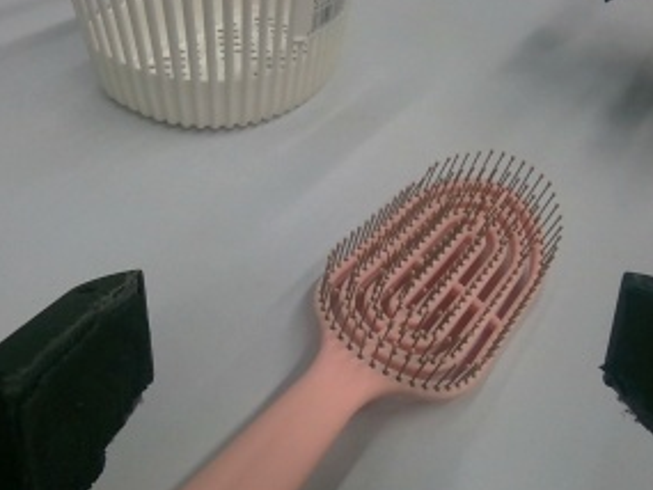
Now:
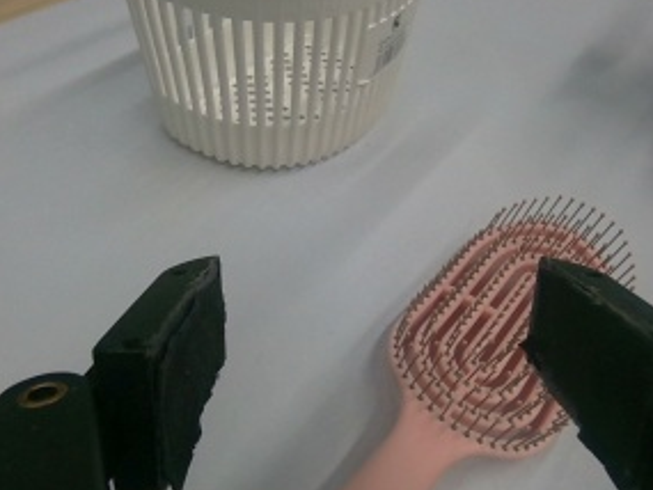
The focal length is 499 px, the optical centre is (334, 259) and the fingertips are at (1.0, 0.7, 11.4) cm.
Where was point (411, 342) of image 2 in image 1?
[337, 289]
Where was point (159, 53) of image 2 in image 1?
[90, 8]
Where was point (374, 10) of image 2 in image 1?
out of view
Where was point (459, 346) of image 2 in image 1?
[386, 293]
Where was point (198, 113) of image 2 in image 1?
[132, 71]
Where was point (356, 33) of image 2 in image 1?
out of view
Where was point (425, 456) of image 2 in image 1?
[340, 391]
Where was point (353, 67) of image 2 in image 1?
[288, 25]
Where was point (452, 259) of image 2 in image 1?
[384, 215]
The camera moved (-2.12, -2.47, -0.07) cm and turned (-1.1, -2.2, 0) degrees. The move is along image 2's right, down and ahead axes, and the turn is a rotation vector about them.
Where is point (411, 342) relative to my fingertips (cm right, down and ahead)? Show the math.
Same point in image 1: (337, 289)
Lens distortion: small
Corrected for the turn = (337, 289) rotated by (1.1, 2.2, 0) degrees = (356, 279)
Disparity in y = 279 - 342 = -63 px
Pixels from centre = 279 - 259 = 20 px
Depth = (focal length * move down - pixels from centre * move ahead) / disparity = (499 * (-2.47) - 20 * (-0.07)) / (-63) = (-1232.53 - (-1.4)) / (-63) = -1231.13 / (-63) = 19.5 cm
Right of the camera = (x - centre x) * depth / focal length = (411 - 334) * 19.5 / 499 = 3.0 cm
Down from the camera = (y - centre y) * depth / focal length = (342 - 259) * 19.5 / 499 = 3.2 cm
Offset = (right, down, depth) - fingertips = (3.0, 3.2, 19.5) - (1.0, 0.7, 11.4) = (2.0, 2.5, 8.1) cm
Would the fingertips close on that exact spot? no
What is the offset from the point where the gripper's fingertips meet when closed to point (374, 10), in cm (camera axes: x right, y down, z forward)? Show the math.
Same point in image 1: out of view, so can't triangulate
Depth: about 21.0 cm
Right of the camera = (x - centre x) * depth / focal length = (374 - 334) * 21.0 / 499 = 1.7 cm
Down from the camera = (y - centre y) * depth / focal length = (10 - 259) * 21.0 / 499 = -10.5 cm
Offset = (right, down, depth) - fingertips = (1.7, -10.5, 21.0) - (1.0, 0.7, 11.4) = (0.7, -11.2, 9.6) cm
Would the fingertips close on that exact spot? no
